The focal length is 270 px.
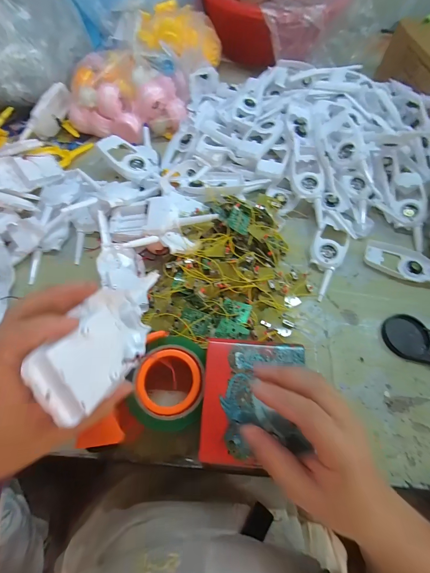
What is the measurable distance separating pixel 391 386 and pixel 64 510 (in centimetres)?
56.8

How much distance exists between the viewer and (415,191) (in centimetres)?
52.0

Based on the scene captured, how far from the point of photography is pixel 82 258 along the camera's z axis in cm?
45.1

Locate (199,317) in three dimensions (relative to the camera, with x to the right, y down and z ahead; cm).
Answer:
(-2.2, 4.3, 38.5)

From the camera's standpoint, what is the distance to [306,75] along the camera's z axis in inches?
25.55

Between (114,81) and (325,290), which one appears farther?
(114,81)

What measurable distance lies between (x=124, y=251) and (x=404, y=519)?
17.31 inches

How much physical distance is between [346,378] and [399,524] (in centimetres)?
16.6

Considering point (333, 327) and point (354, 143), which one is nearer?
point (333, 327)

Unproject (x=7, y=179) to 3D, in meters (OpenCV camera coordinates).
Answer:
(-0.355, -0.183, 0.467)

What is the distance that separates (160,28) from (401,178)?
58.5 cm

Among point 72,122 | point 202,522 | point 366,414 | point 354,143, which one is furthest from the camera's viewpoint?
point 72,122

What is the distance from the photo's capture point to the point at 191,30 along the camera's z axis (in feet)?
1.894

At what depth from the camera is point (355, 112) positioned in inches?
20.63

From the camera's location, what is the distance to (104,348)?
0.631ft

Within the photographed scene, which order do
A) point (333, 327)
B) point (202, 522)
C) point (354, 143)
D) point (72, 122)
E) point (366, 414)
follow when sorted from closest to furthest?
point (202, 522), point (366, 414), point (333, 327), point (354, 143), point (72, 122)

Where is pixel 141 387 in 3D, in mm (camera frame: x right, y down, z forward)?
(-81, 112, 304)

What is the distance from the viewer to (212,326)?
402mm

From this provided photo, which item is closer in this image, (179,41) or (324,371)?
(324,371)

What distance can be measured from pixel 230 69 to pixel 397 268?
0.698 meters

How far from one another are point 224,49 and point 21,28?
46.7 centimetres

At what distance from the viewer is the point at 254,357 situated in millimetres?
296

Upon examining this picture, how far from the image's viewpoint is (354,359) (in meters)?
0.395
